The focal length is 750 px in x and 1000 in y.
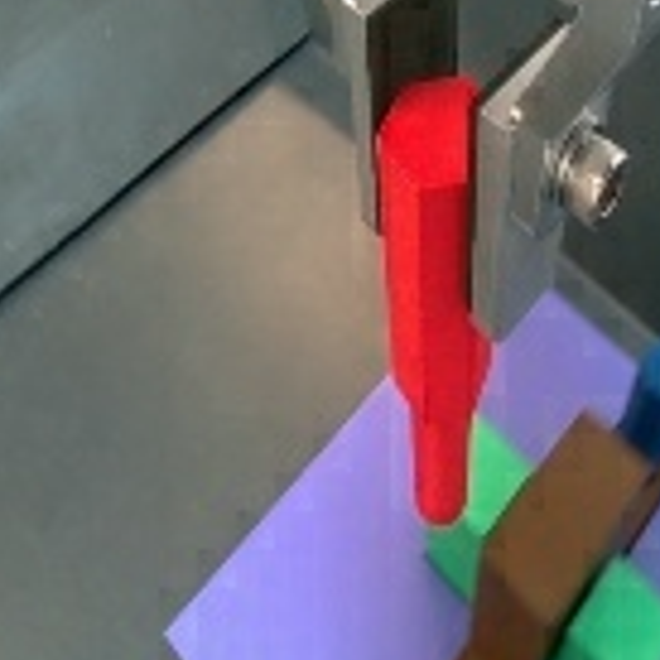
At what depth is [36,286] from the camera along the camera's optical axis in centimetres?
49.8

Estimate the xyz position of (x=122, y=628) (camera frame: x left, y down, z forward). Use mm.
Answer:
(105, 115, 389)

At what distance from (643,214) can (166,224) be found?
301mm

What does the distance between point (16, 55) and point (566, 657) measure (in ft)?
1.400

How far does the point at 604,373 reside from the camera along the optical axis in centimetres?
36.9

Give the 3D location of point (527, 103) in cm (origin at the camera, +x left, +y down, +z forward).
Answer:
(-2.9, -2.5, 10.8)

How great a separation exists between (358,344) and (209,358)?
89 mm

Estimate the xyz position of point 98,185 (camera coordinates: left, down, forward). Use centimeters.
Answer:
(15.0, -7.0, 51.7)

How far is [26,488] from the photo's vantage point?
17.03 inches

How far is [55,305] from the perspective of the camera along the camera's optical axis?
0.490m

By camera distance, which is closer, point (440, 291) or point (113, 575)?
point (440, 291)

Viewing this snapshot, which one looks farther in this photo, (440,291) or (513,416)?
(513,416)

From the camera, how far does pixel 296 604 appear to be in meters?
0.330

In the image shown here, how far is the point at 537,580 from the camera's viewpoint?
24.1 centimetres

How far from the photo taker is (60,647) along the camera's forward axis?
15.30 inches

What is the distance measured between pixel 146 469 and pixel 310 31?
290 mm

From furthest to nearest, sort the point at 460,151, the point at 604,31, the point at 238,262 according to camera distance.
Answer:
the point at 238,262, the point at 460,151, the point at 604,31

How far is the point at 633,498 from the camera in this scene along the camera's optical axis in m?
0.252

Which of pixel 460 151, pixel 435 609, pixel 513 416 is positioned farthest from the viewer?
pixel 513 416

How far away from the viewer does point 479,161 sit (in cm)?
11.9

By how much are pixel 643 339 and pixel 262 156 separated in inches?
10.63

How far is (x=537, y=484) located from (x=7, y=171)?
1.244 ft

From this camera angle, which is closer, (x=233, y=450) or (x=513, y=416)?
(x=513, y=416)
